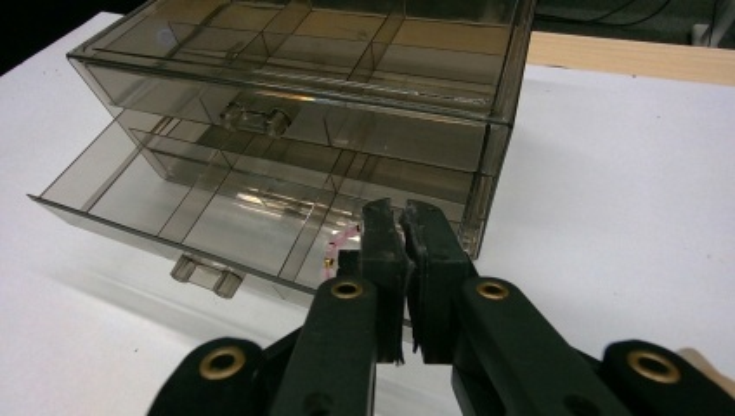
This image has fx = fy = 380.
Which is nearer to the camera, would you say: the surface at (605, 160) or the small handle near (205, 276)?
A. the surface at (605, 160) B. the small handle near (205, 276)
B.
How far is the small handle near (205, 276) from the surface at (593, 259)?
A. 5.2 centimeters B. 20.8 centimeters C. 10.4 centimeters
B.
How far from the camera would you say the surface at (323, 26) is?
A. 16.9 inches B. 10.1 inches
B.
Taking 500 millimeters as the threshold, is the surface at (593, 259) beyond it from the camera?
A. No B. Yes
A.
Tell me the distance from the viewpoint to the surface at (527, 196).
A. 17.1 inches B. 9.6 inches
B.
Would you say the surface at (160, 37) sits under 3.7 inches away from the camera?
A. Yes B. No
B.
